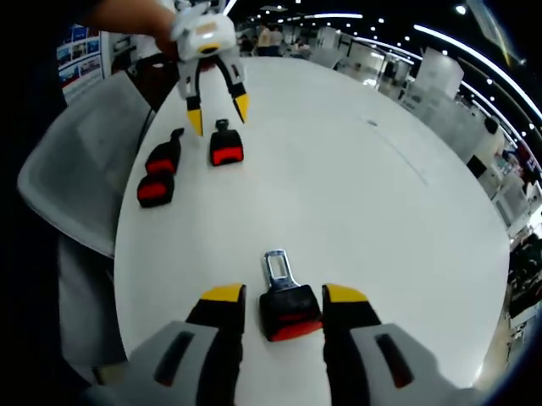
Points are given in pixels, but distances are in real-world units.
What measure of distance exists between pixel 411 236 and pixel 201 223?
0.983 ft

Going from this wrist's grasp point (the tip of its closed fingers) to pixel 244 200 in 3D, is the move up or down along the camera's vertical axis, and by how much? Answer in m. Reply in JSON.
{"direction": "up", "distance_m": 0.069}

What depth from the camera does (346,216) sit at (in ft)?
0.75

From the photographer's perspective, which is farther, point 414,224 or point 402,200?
point 402,200

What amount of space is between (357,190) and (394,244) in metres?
0.10

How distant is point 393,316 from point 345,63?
585.1 cm

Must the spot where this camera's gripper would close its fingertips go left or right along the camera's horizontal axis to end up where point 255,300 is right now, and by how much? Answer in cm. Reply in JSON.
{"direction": "left", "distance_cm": 2.5}

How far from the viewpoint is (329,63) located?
1.24 meters

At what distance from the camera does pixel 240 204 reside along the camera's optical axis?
0.733ft

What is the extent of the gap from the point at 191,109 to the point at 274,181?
172 mm

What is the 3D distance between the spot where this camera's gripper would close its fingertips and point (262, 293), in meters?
0.05

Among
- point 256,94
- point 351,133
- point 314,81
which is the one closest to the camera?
point 351,133

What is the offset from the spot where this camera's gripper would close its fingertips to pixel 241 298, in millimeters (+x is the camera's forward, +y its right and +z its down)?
(-38, -23, -12)

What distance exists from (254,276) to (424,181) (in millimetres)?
417

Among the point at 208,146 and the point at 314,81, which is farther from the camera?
the point at 314,81

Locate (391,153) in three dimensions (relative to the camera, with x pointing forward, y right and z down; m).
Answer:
(0.355, 0.276, -0.128)

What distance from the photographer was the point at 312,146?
318 mm

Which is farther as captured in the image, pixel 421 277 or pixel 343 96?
pixel 343 96

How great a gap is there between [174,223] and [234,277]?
0.10 metres

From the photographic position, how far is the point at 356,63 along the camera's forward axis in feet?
11.93

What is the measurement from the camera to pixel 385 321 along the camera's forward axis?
0.14 meters

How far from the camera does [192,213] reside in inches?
8.17

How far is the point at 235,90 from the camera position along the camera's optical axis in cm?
22.7

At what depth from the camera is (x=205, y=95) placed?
470mm

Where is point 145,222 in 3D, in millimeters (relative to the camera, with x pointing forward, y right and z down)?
(190, -176, 21)

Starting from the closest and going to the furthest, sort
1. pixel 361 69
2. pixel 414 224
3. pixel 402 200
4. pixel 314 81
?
pixel 414 224 → pixel 402 200 → pixel 314 81 → pixel 361 69

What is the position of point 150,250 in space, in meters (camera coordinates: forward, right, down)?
(0.170, -0.152, 0.053)
